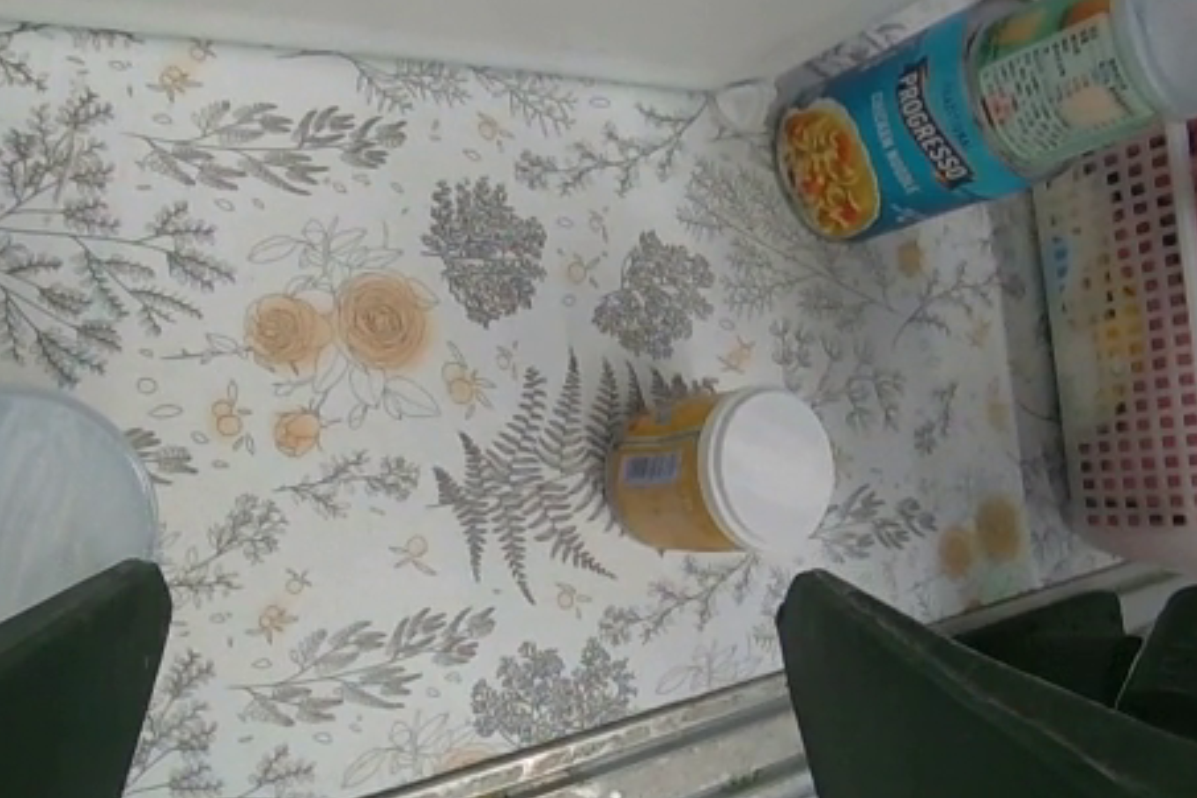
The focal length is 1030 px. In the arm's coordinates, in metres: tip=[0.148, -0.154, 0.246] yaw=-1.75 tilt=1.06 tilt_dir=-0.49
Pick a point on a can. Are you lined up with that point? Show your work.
Can: at (883, 149)
Spot straight below the gripper: (143, 578)
Error right in the image ≈ 0.305 m
Error up in the image ≈ 0.192 m
Image right, in the arm's axes = (cos(yaw), sin(yaw)) = (cos(-1.75), sin(-1.75)) = (-0.178, -0.984)
Image up, in the arm's axes = (-sin(yaw), cos(yaw)) = (0.984, -0.178)
Move = error right × image right + error up × image up = 0.305 × (-0.178, -0.984) + 0.192 × (0.984, -0.178) = (0.135, -0.334) m
Goal = tip + move = (0.148, -0.154) + (0.135, -0.334) = (0.283, -0.488) m
Distance to move = √(0.135² + (-0.334)²) = 0.360 m
Lined up (within 0.02 m)? 0.360 ≥ 0.02, so no
